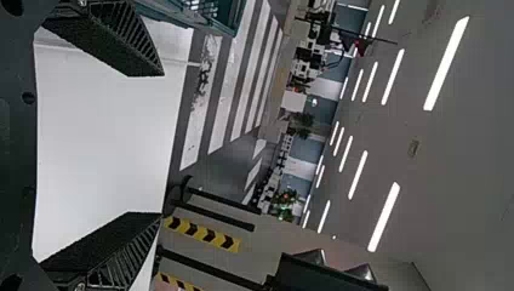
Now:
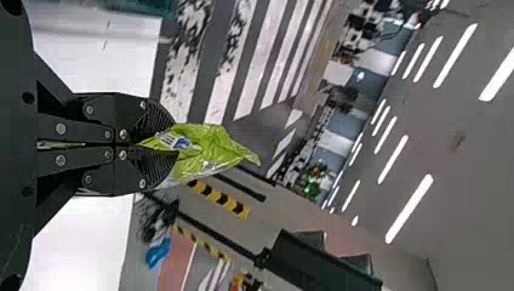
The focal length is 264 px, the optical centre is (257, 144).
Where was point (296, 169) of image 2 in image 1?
[267, 198]
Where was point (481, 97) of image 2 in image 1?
[425, 108]
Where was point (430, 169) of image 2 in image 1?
[395, 178]
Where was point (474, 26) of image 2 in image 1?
[403, 50]
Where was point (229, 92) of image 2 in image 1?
[203, 126]
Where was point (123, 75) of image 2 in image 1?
[161, 99]
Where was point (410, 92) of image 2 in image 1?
[361, 111]
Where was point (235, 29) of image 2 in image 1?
[205, 65]
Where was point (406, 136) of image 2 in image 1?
[366, 152]
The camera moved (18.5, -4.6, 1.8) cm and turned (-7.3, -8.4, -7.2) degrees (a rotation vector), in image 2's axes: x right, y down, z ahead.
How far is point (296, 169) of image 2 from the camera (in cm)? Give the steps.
Match in image 1: (267, 198)
Lens distortion: small
With the camera's turn undone = (267, 198) rotated by (7.3, 8.4, 7.2) degrees = (301, 167)
Shift in x = 301 - 296 = 5 px, too small to triangulate
Depth ≈ 1010.0 cm
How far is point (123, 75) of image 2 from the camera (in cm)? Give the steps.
Match in image 1: (161, 99)
Lens distortion: small
With the camera's turn undone = (161, 99) rotated by (7.3, 8.4, 7.2) degrees = (209, 57)
Shift in x = 209 - 123 = 86 px
Pixels from centre = 209 - 257 = -48 px
Depth = (focal length * move right - pixels from centre * move ahead) / shift = (264 * 18.5 - (-48) * 1.8) / 86 = (4884 - (-86.4)) / 86 = 4970.4 / 86 = 57.8 cm
